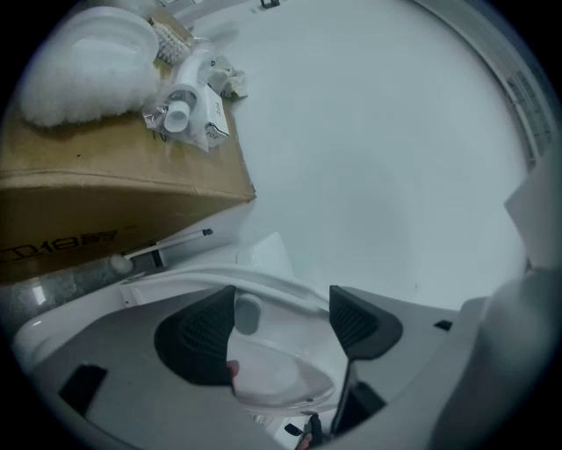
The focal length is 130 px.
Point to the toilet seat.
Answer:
(273, 288)

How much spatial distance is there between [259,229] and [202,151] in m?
0.227

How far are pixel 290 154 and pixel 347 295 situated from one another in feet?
1.077

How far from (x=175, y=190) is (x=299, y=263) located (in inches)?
12.03

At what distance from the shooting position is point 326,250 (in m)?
0.320

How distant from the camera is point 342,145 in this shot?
0.282m

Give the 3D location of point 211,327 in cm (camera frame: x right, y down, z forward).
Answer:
(-3.9, 5.6, 5.7)

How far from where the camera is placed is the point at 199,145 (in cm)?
15.9

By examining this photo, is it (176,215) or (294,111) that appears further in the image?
(294,111)

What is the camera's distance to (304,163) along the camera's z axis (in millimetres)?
308

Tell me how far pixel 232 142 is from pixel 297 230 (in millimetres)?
280

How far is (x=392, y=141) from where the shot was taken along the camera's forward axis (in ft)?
0.823

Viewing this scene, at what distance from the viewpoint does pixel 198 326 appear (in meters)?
0.048

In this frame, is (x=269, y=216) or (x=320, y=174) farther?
(x=269, y=216)

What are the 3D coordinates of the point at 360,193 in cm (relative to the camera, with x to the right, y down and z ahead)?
(18.9, -7.4, 28.8)

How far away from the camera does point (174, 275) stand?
0.130 m

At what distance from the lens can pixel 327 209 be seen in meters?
0.309

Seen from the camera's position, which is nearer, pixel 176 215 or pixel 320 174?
pixel 176 215
